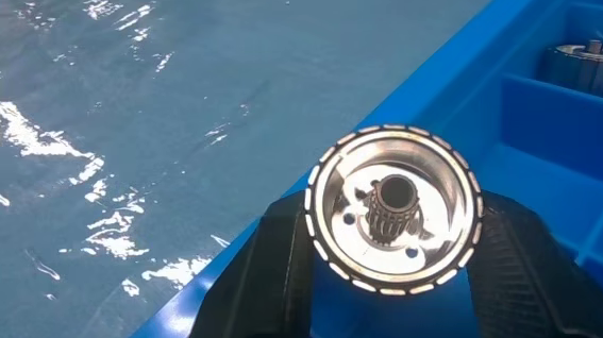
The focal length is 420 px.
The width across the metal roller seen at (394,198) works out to 3.8 cm.
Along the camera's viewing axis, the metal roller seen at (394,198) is 9.1 cm out.
